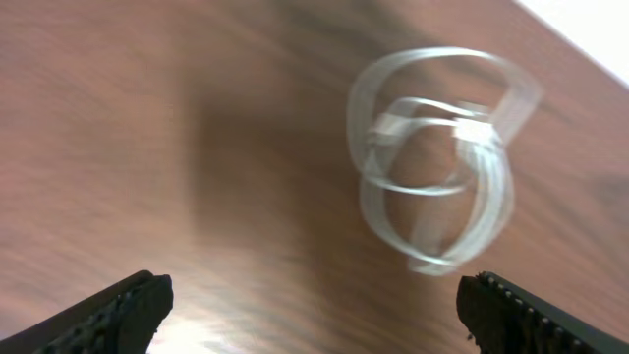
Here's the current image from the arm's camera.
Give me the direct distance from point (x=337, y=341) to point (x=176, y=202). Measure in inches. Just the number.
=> 5.1
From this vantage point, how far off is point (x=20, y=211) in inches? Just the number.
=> 6.5
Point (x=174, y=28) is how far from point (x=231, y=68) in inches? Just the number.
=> 1.6
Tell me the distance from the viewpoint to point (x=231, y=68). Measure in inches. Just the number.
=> 7.9
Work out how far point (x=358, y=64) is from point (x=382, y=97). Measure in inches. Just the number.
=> 1.1
